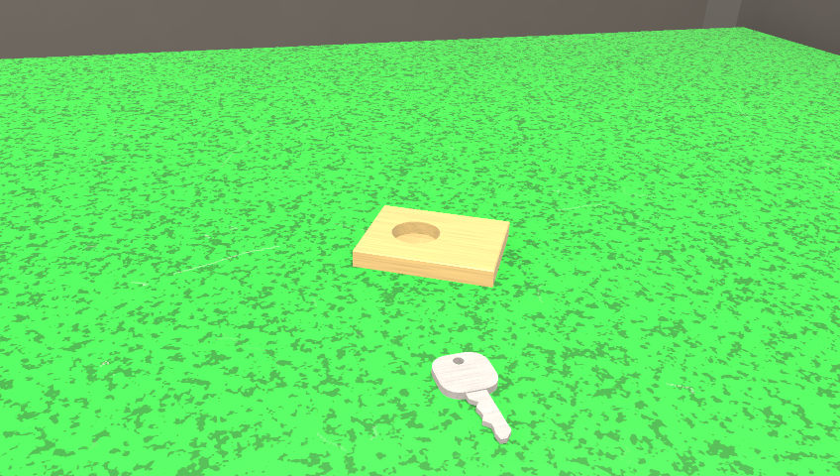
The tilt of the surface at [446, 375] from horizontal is 0°.
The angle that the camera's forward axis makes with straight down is 63°.
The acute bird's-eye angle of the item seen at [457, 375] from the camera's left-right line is 72°.
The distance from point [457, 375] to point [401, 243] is 4 inches.
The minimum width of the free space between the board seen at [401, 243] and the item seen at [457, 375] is 2 inches.
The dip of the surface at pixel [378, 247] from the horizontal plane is 0°.
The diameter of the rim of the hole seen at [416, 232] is 1 inch.
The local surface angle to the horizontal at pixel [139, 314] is 0°.
